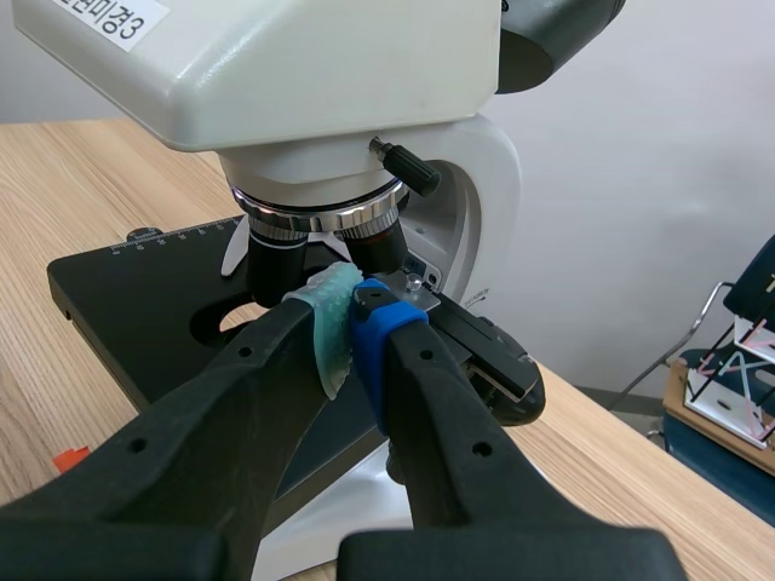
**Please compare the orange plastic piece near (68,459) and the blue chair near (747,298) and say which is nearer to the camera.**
It's the orange plastic piece.

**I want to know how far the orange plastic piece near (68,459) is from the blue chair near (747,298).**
The distance is about 120.8 cm.

